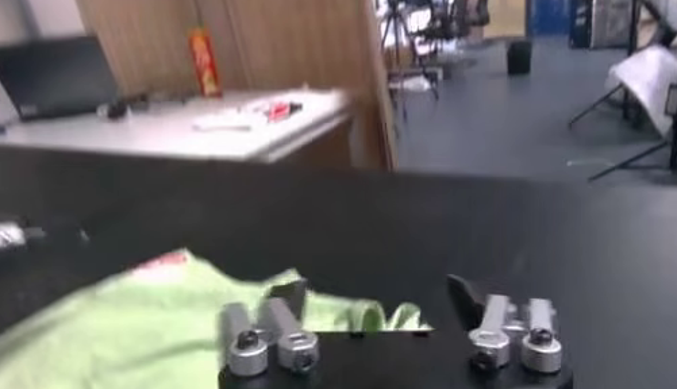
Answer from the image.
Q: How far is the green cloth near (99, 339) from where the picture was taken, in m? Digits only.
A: 0.326
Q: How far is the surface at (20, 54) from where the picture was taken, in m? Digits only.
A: 1.439
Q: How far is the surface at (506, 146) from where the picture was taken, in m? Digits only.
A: 2.838
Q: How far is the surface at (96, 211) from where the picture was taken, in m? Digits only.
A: 0.664
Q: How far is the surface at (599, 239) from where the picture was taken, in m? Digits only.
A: 0.386
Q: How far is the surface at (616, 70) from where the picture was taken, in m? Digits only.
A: 2.643
